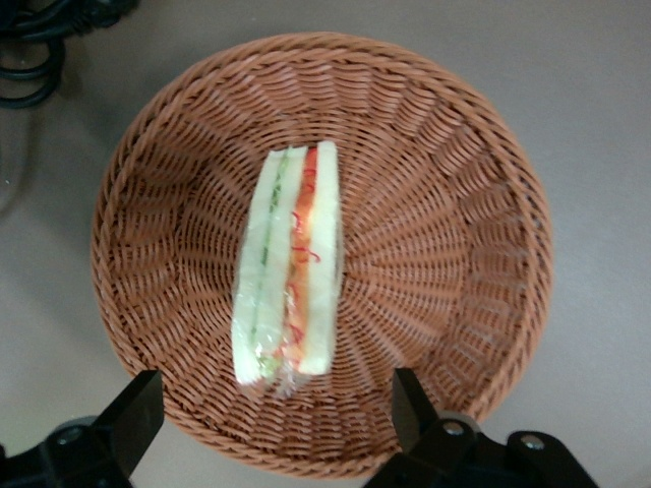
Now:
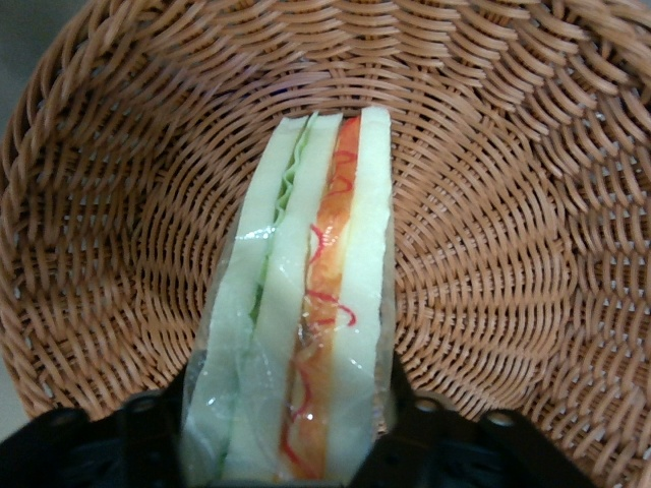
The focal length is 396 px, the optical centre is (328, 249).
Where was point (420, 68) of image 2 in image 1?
[354, 114]
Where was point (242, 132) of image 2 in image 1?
[245, 161]
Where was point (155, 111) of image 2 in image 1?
[189, 152]
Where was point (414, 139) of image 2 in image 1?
[354, 158]
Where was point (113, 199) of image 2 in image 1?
[163, 211]
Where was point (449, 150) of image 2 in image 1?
[377, 164]
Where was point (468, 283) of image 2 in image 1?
[397, 247]
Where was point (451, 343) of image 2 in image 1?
[391, 288]
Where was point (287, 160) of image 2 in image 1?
[275, 177]
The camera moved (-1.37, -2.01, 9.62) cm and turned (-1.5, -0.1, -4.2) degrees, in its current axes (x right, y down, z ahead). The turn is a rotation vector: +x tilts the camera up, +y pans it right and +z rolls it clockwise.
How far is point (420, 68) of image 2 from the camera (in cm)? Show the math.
Match in image 1: (354, 114)
Lens distortion: small
With the camera's turn undone = (354, 114) rotated by (1.5, 0.1, 4.2) degrees = (365, 105)
Parallax in x = 365 − 420 = -55 px
Pixels from centre = 365 − 328 = 37 px
Depth = (focal length × move right − pixels from centre × move ahead) / parallax = (396 × (-1.37) − 37 × 9.62) / (-55) = (-542.52 − 355.94) / (-55) = -898.46 / (-55) = 16.3 cm
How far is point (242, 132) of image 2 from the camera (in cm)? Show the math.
Match in image 1: (245, 161)
Lens distortion: small
With the camera's turn undone = (245, 161) rotated by (1.5, 0.1, 4.2) degrees = (252, 144)
Parallax in y = 144 − 132 = 12 px
Pixels from centre = 144 − 249 = -105 px
Depth = (focal length × move down − pixels from centre × move ahead) / parallax = (396 × (-2.01) − (-105) × 9.62) / 12 = (-795.96 − (-1010.1)) / 12 = 214.14 / 12 = 17.8 cm
